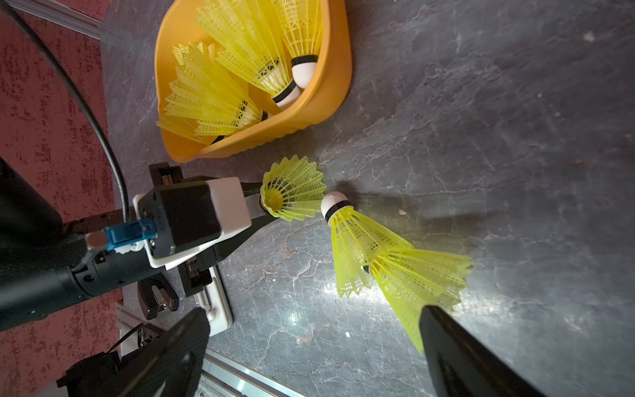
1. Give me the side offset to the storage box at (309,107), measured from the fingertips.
0.005 metres left.
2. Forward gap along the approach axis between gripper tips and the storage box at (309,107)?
Approx. 0.116 metres.
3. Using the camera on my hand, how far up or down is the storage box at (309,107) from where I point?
0.068 metres up.
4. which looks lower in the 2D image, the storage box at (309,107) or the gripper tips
The gripper tips.
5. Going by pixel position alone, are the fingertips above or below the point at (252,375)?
Above.
